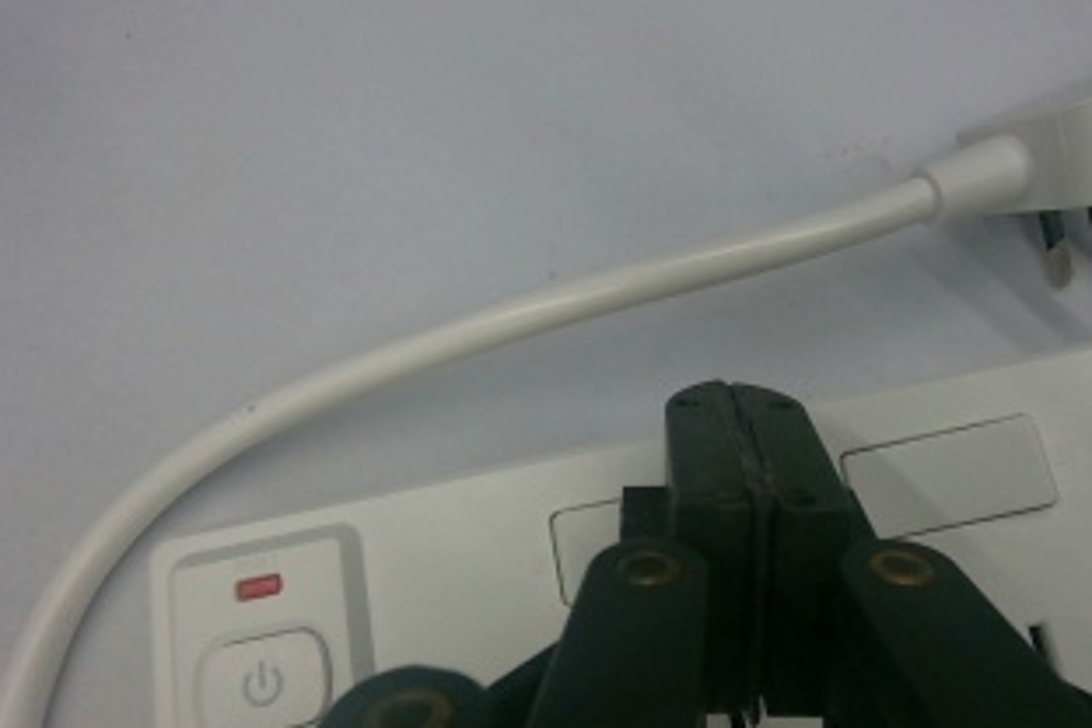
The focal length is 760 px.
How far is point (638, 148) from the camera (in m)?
0.157
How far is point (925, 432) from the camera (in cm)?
11.3
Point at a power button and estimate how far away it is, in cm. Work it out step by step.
Location: (260, 694)
Edge pixels: (202, 698), (325, 672)
Size in the image = √((325 - 202)² + (698 - 672)²) = 126 px
Real size ≈ 1.8 cm
Depth = focal length · real size / size in the image = 760 · 1.8 / 126 = 10.9 cm
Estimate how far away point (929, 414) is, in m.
0.114
